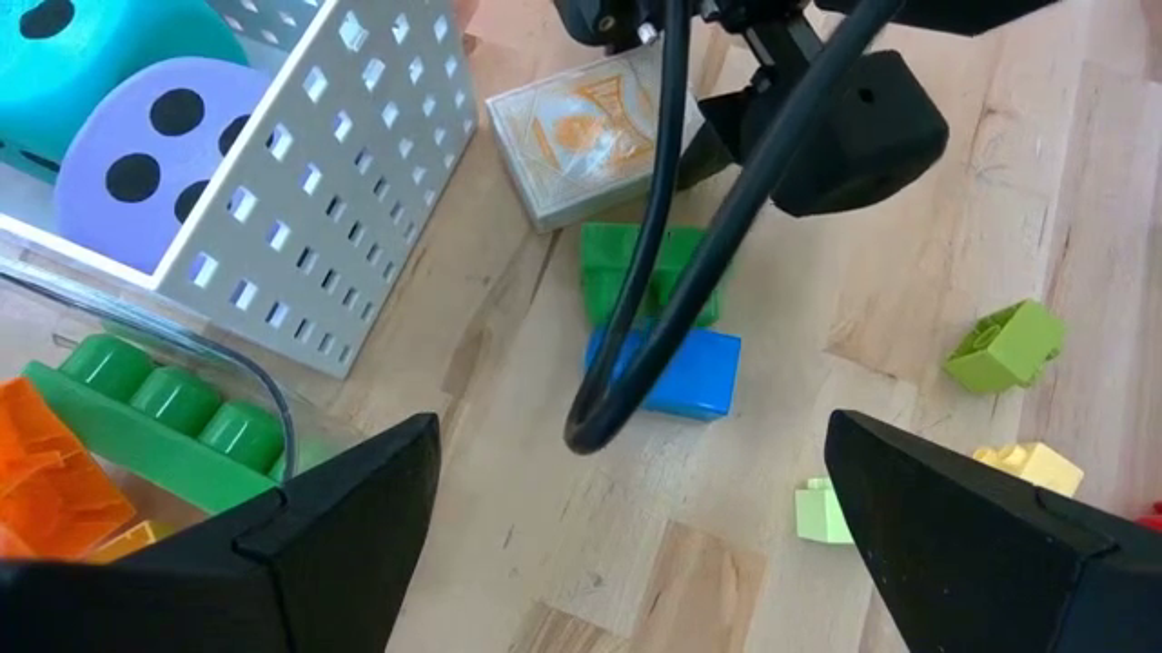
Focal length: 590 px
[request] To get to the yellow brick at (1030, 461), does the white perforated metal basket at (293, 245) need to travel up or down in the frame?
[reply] down
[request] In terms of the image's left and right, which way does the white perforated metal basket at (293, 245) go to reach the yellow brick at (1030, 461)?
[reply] right
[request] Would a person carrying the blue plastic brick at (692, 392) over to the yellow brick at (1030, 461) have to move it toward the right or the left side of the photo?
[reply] right
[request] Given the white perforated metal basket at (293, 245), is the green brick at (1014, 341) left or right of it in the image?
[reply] right
